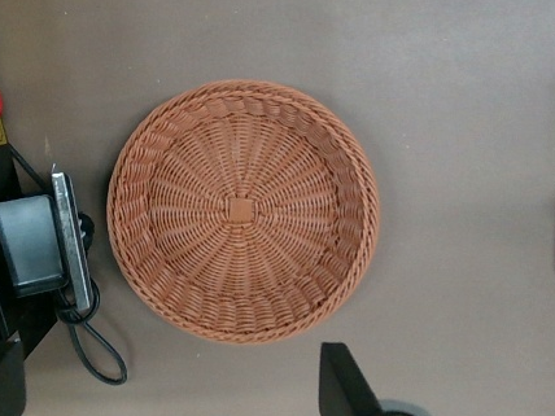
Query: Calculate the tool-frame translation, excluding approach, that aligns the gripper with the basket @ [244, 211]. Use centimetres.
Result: 5.0 centimetres right / 4.3 centimetres down
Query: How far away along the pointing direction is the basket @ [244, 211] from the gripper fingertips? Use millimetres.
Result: 412 millimetres
